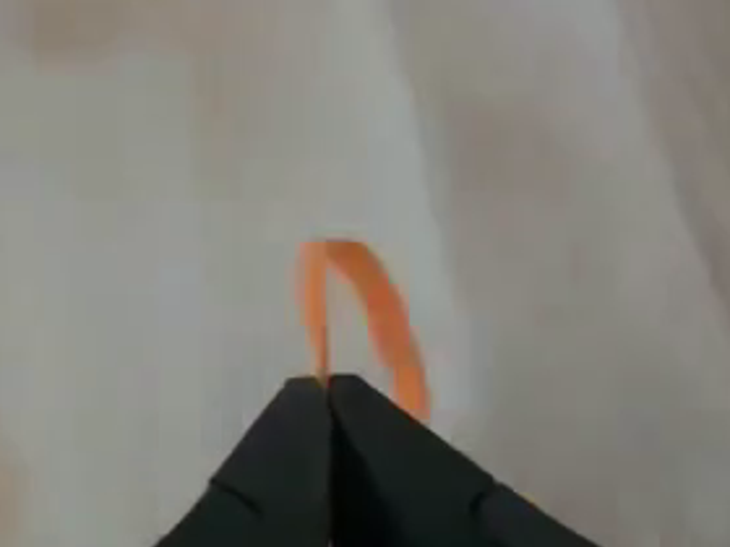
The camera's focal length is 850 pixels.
Judging by eye, pixel (350, 178) is 16 cm from the camera.
Along the camera's viewing axis, pixel (35, 222) is 17 cm out.
The camera sees pixel (37, 433) at a depth of 15 cm.
The range from the camera to pixel (499, 175) is 16 cm.
